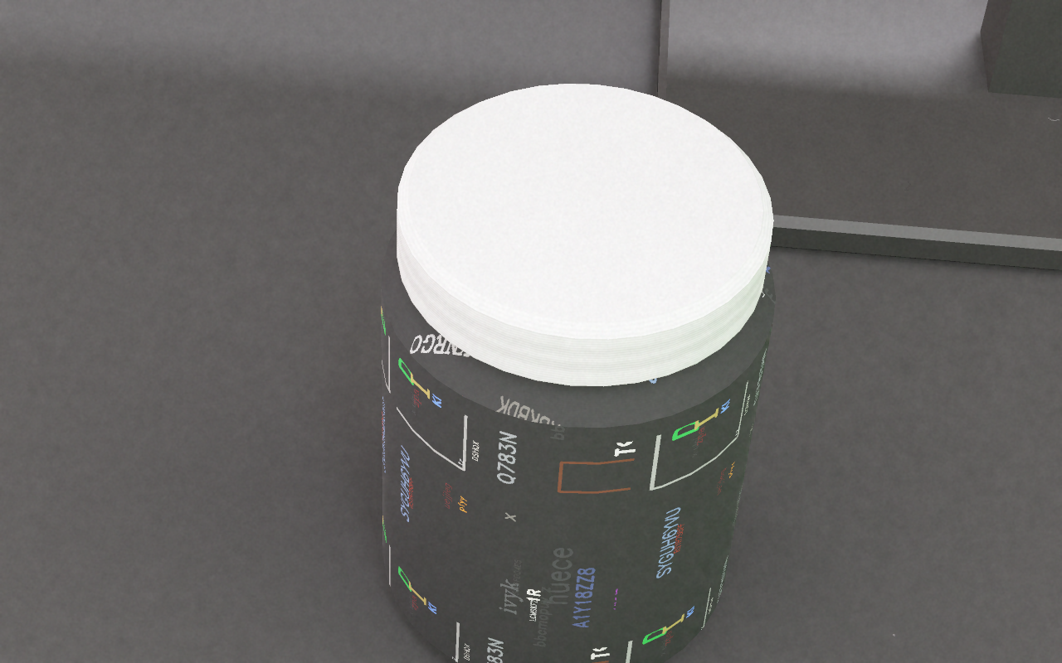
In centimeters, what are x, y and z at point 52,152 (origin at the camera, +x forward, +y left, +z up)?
(50.0, 11.6, 4.3)

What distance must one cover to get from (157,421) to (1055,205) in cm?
21.5

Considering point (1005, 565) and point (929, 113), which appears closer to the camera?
point (1005, 565)

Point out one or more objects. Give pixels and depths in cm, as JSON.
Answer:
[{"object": "jar", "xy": [570, 375], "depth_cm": 33.3}]

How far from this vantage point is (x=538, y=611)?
37.4 centimetres

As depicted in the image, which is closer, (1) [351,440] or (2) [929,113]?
(1) [351,440]

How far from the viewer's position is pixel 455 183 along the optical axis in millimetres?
348

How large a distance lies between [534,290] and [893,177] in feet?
0.61

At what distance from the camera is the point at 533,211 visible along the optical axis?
344 millimetres

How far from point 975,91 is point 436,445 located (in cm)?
22.1

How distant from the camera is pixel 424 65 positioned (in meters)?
0.53

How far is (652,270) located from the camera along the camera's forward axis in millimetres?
336

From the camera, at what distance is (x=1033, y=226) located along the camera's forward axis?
48.3 cm

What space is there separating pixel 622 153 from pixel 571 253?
0.088 feet

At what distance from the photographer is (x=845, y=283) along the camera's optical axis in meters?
0.48

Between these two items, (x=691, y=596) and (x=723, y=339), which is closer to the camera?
(x=723, y=339)

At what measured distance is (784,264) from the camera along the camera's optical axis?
19.09 inches

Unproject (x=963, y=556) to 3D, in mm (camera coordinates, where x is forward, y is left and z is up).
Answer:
(426, -89, -46)
